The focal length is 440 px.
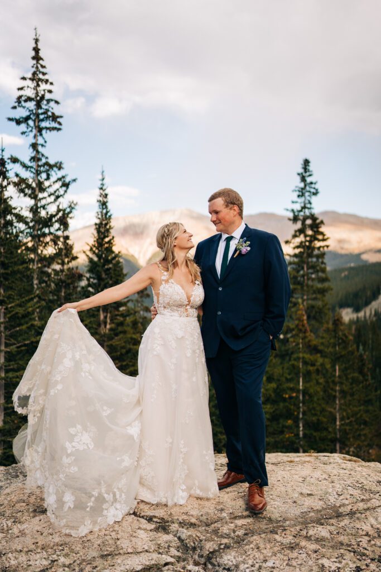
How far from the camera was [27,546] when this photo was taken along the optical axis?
3.56 meters

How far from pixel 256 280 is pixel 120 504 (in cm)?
256

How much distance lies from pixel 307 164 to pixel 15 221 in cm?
2596

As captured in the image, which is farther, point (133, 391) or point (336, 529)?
point (133, 391)

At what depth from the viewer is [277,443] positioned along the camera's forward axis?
3331 cm

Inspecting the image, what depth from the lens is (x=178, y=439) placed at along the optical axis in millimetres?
4586

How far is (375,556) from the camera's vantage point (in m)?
3.40

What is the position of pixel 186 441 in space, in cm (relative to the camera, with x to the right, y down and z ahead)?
(-4, 164, 461)

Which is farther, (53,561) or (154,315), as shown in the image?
(154,315)

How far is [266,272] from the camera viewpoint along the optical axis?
183 inches

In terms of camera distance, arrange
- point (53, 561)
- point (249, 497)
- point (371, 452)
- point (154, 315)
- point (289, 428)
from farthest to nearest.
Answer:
point (371, 452), point (289, 428), point (154, 315), point (249, 497), point (53, 561)

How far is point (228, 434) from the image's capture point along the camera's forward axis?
499 centimetres

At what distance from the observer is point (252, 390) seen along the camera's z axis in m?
4.45

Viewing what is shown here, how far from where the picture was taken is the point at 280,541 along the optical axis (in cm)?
363

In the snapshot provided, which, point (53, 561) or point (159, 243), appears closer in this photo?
point (53, 561)

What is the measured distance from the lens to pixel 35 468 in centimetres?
441

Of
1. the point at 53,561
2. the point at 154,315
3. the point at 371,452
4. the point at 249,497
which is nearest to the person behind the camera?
the point at 53,561

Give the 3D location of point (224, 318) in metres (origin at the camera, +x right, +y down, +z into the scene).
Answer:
(0.36, 0.34, 4.61)

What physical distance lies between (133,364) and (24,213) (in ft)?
38.8

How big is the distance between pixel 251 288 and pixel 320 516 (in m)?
2.30

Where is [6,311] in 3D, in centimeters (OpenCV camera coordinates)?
(-862, 121, 2048)

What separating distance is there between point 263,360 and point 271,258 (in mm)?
1068

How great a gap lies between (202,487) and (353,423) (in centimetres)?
3593
